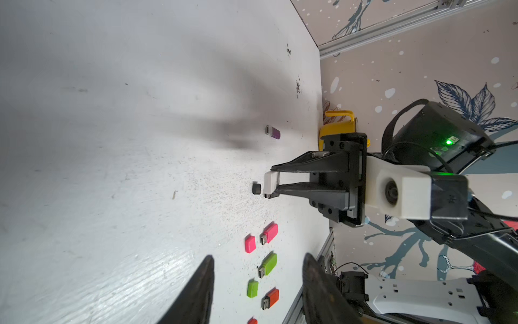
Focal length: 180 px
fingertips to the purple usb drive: 11 in.
